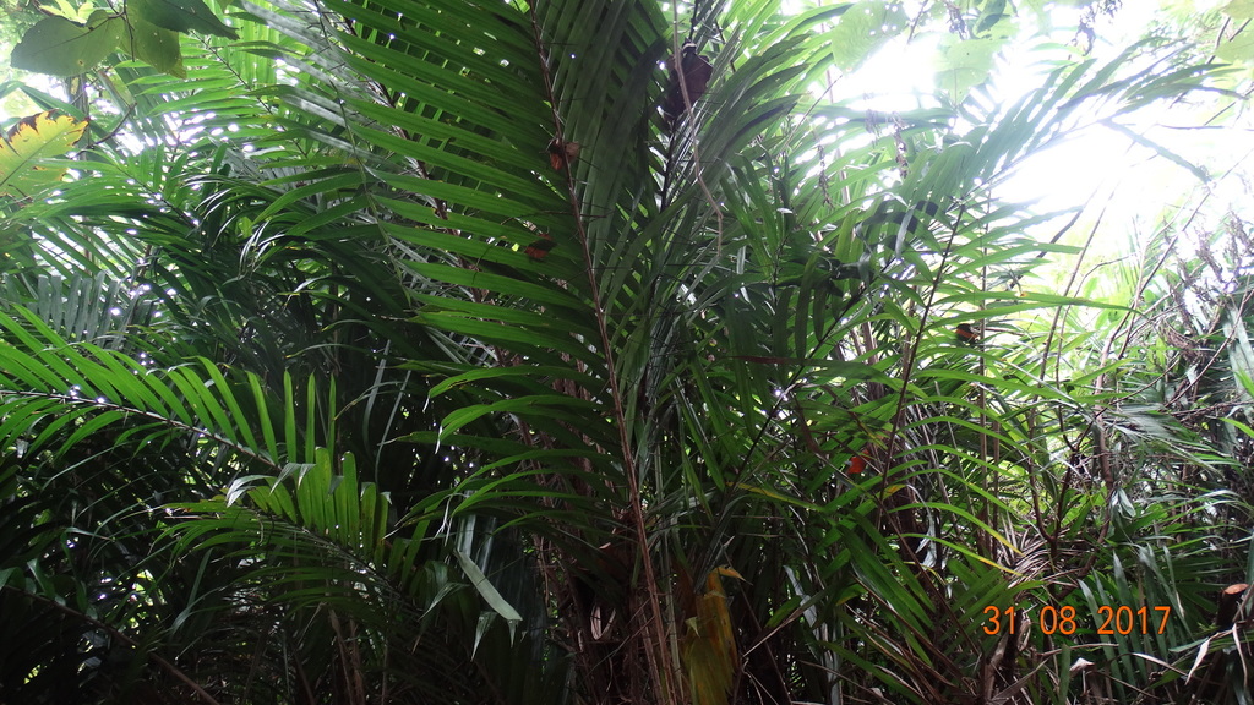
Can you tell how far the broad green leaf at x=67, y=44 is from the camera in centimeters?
124 cm
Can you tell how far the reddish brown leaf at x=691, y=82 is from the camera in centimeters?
156 cm
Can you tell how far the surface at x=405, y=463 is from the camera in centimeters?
230 cm
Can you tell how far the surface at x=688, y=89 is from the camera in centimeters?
156 cm
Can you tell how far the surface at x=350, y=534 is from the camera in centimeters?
177 cm
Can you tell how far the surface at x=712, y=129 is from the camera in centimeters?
152 cm
